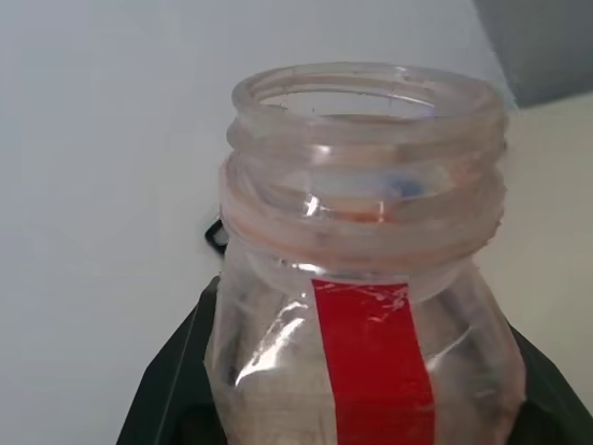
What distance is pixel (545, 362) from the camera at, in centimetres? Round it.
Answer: The camera is 7 cm from pixel (545, 362).
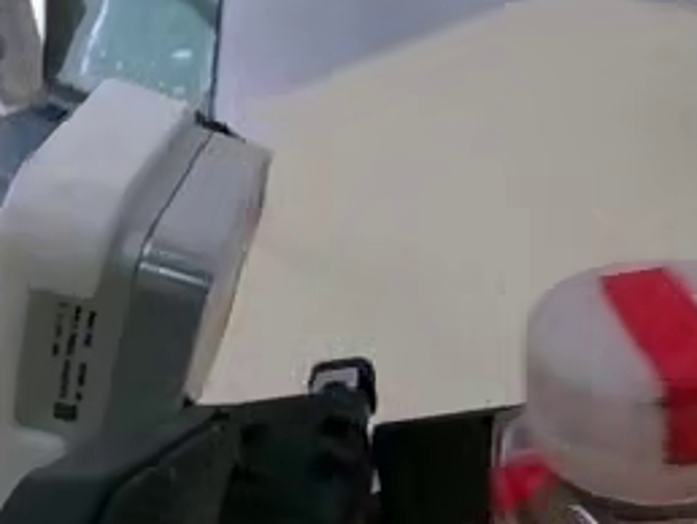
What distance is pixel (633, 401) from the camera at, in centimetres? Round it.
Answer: The camera is 12 cm from pixel (633, 401).
